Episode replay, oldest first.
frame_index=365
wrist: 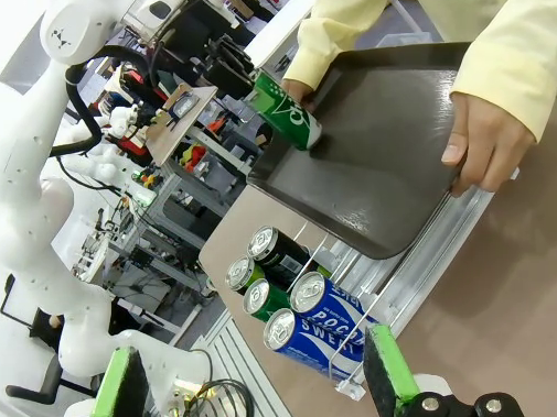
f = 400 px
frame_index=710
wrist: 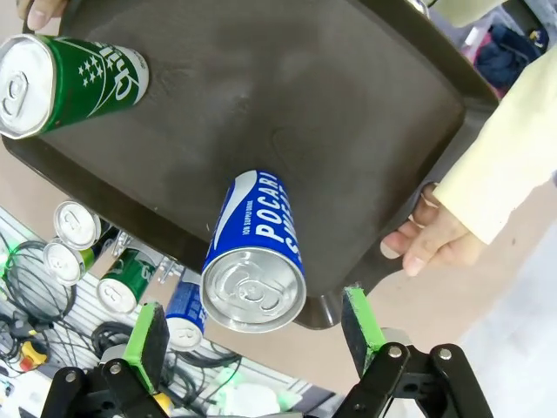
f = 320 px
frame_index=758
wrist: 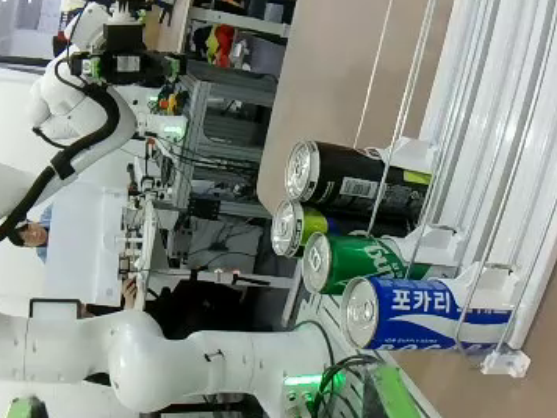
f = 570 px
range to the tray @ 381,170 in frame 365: 0.49 m
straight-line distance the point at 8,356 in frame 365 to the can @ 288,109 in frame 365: 3.40 m
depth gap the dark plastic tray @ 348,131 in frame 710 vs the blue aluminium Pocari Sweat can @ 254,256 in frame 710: 0.11 m
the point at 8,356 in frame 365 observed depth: 2.67 m
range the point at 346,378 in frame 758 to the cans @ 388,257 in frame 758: 0.53 m
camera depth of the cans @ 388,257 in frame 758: 0.47 m
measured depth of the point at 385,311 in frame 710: 0.50 m
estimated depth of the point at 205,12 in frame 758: 2.26 m
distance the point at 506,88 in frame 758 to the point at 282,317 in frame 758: 2.82 m
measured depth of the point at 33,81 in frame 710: 0.10 m
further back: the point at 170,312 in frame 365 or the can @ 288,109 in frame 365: The point at 170,312 in frame 365
